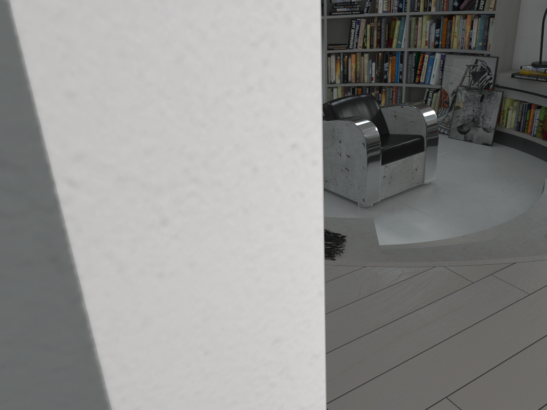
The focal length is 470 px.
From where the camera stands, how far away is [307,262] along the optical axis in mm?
331

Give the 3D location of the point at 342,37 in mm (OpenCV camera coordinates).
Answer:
(837, -1861, 5729)

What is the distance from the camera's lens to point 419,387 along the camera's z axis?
43.2 inches

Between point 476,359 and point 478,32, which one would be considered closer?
point 476,359

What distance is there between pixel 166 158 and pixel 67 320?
0.34 ft

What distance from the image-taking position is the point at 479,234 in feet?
9.19

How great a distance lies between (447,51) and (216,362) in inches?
210

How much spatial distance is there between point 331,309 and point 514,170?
344 centimetres

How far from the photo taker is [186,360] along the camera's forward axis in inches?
11.9

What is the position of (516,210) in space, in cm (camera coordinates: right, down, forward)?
(177, 14, 345)

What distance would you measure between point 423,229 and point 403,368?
222 centimetres

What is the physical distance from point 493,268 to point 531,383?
1.63ft

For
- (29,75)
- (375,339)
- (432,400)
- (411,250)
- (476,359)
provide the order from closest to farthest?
1. (29,75)
2. (432,400)
3. (476,359)
4. (375,339)
5. (411,250)

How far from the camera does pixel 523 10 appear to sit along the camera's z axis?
15.3 ft

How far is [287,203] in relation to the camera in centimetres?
31

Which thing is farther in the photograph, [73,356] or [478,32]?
[478,32]

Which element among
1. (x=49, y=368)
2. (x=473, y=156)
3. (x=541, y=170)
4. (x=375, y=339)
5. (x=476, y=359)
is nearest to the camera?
(x=49, y=368)

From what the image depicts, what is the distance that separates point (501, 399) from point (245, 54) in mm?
1094

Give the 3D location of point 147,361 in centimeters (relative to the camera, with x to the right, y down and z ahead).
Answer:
(-8, 10, 29)

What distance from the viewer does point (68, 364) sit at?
0.86 feet

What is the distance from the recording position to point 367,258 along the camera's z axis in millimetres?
1958

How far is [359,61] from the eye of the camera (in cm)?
553

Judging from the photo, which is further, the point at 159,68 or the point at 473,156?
the point at 473,156
